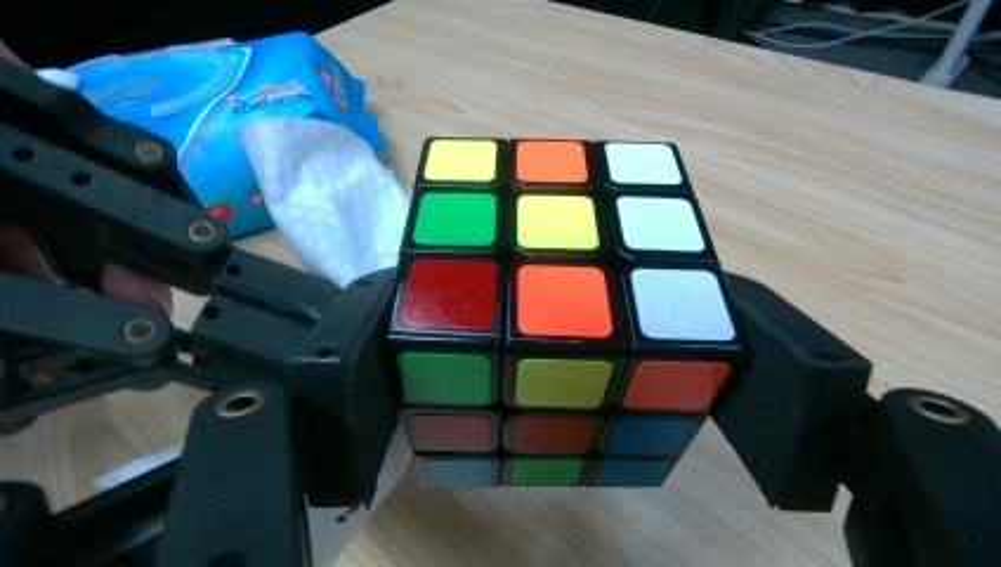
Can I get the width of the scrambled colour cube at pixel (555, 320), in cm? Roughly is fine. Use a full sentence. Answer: The physical width of the scrambled colour cube at pixel (555, 320) comes out to 5 centimetres.
